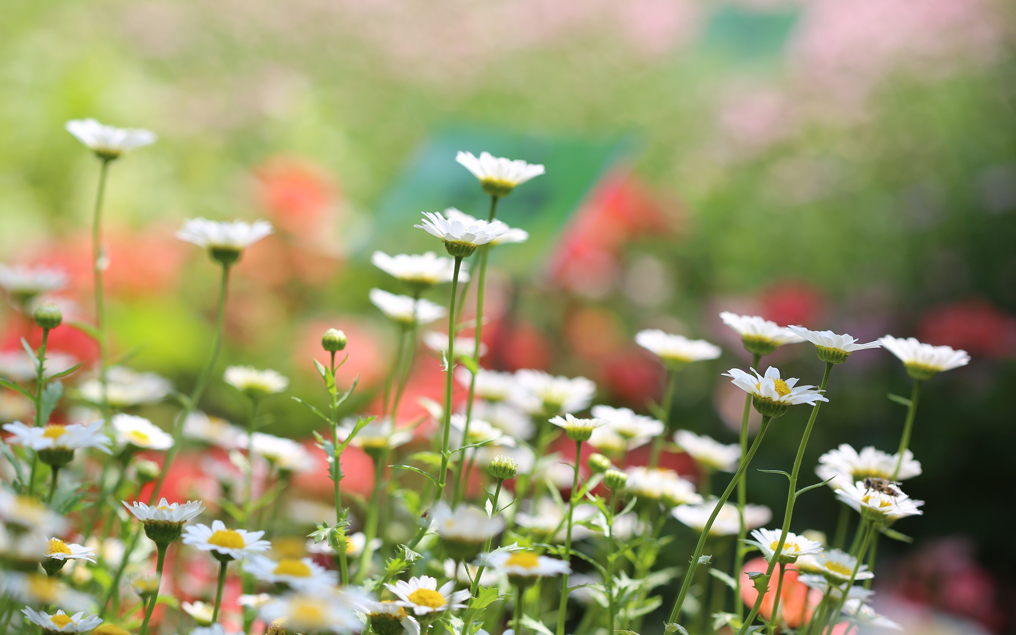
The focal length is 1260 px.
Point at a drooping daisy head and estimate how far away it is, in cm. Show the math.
Location: (773, 390)
Edges: (724, 374), (827, 400)
Apparent size = sqrt((827 - 724)^2 + (400 - 374)^2) = 106 px
Physical size ≈ 3.5 cm
Distance from the camera = focal length * physical size / apparent size = 1260 * 3.5 / 106 = 41.6 cm
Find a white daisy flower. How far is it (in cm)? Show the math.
Location: (864, 465)
Edges: (815, 467), (920, 464)
Apparent size = sqrt((920 - 815)^2 + (467 - 464)^2) = 105 px
Physical size ≈ 4.1 cm
Distance from the camera = focal length * physical size / apparent size = 1260 * 4.1 / 105 = 49.2 cm
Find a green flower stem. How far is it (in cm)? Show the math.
Location: (743, 499)
Edges: (737, 615), (753, 353)
Apparent size = sqrt((753 - 737)^2 + (615 - 353)^2) = 262 px
Physical size ≈ 10.1 cm
Distance from the camera = focal length * physical size / apparent size = 1260 * 10.1 / 262 = 48.6 cm
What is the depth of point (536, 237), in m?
0.669
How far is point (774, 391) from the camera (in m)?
0.415
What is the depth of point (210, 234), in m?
0.500
